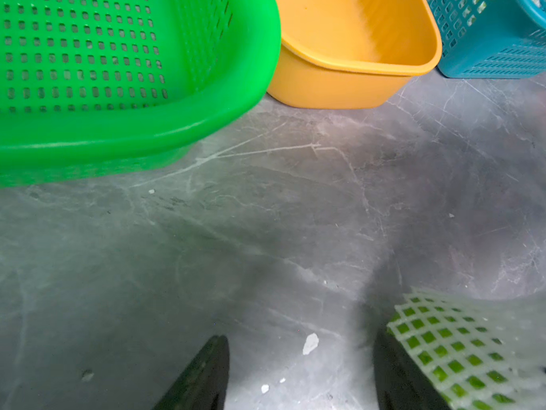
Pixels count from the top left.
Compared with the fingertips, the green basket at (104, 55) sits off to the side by fourteen centimetres to the left.
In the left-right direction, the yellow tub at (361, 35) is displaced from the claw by six centimetres to the right.
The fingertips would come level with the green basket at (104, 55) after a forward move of fourteen centimetres.
